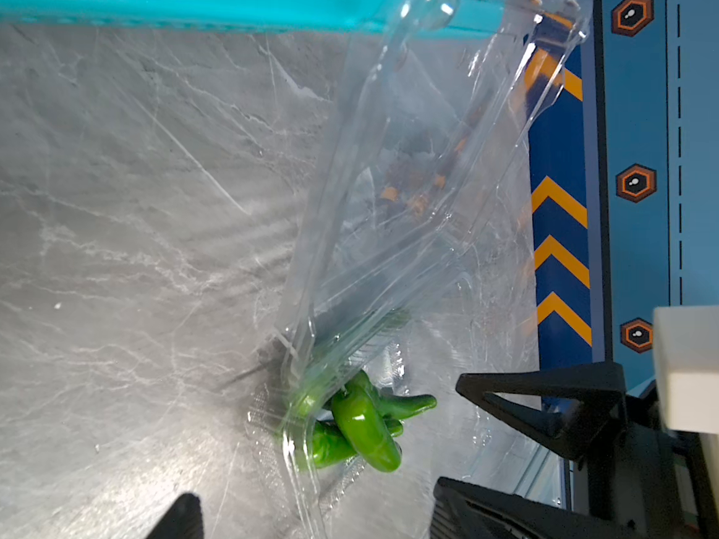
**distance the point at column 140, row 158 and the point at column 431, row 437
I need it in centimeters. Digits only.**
29.9

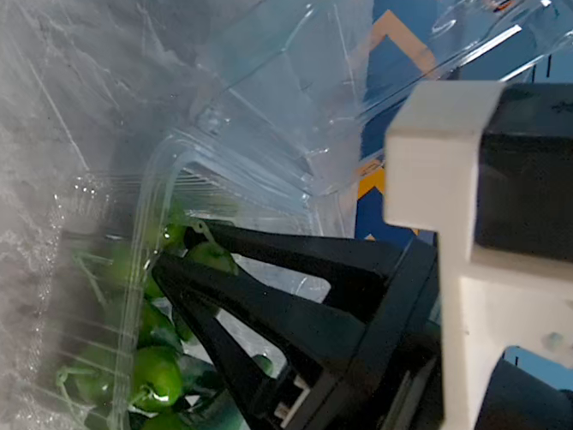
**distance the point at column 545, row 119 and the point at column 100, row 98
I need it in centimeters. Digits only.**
14.6

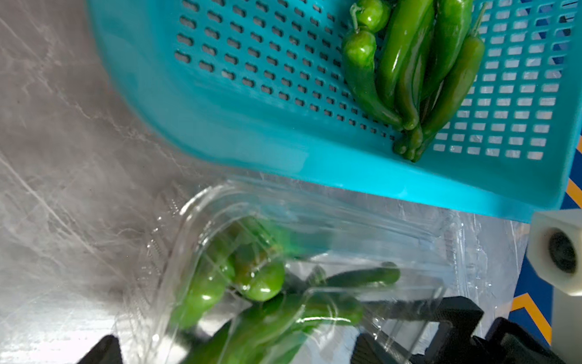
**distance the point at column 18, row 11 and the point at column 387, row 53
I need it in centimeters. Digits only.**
23.1

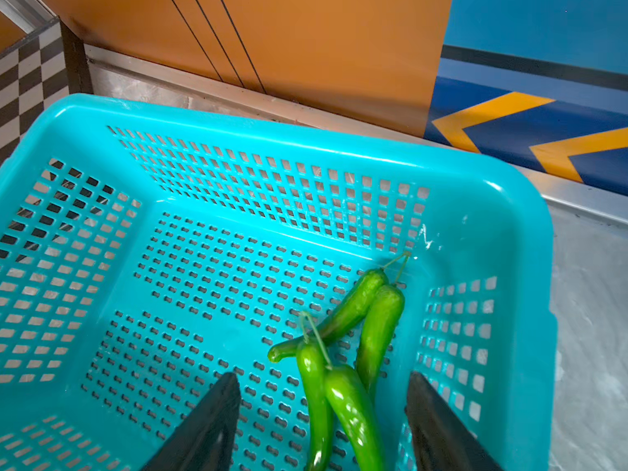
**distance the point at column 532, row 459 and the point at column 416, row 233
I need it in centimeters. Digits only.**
11.6

